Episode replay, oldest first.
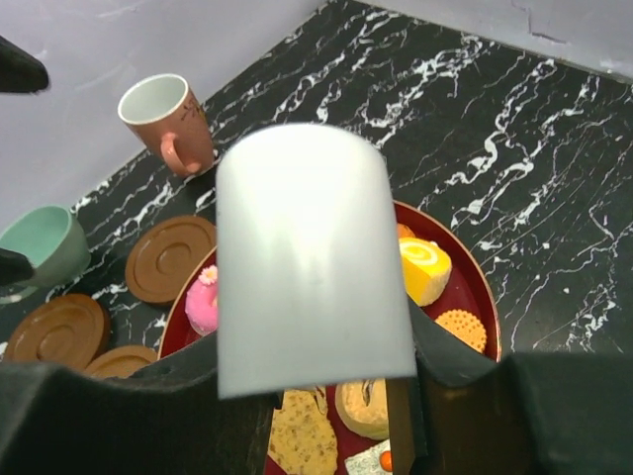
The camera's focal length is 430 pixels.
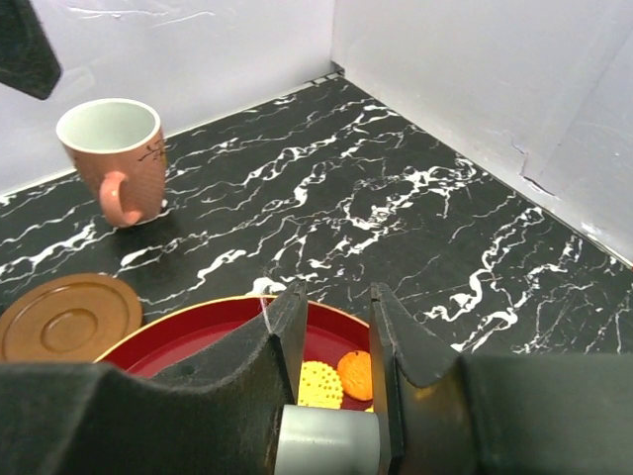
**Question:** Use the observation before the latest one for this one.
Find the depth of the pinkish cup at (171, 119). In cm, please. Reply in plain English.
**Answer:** From the look of it, the pinkish cup at (171, 119) is 45.5 cm from the camera.

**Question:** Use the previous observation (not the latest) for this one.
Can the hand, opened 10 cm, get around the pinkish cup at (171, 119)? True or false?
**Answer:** true

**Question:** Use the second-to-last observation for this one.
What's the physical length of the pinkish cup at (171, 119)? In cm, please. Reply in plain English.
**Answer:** The longest visible dimension of the pinkish cup at (171, 119) is 12.0 cm.

